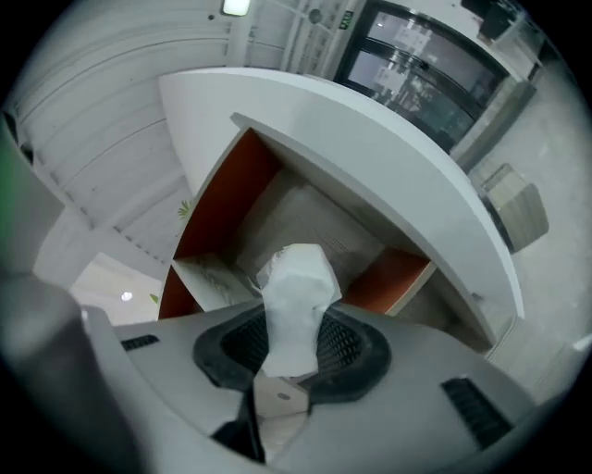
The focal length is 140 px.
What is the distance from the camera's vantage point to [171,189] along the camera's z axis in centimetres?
137.4

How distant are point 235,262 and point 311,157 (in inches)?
10.90

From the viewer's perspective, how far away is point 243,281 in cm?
27.8

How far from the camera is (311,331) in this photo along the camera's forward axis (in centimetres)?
8.5

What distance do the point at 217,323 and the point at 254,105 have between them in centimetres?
43.0

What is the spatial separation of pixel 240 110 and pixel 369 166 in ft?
1.258

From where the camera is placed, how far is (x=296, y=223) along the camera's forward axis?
272 mm

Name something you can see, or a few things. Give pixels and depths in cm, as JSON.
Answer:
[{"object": "pack", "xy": [296, 297], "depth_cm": 9.0}, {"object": "tilted shelf", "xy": [310, 208], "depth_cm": 26.5}]

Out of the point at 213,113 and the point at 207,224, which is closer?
the point at 207,224

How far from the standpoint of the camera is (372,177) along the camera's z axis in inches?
8.97

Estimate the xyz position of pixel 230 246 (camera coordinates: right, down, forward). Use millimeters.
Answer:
(-155, 36, 310)

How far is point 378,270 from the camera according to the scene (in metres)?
0.196

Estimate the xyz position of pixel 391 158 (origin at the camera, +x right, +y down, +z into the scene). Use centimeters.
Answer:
(16.6, -12.7, 19.9)

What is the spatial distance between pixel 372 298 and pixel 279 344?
0.134m

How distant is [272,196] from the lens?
0.283 m

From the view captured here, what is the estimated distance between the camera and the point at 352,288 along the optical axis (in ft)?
0.779

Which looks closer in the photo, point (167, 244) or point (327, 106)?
point (327, 106)

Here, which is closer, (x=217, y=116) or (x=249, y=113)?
(x=249, y=113)
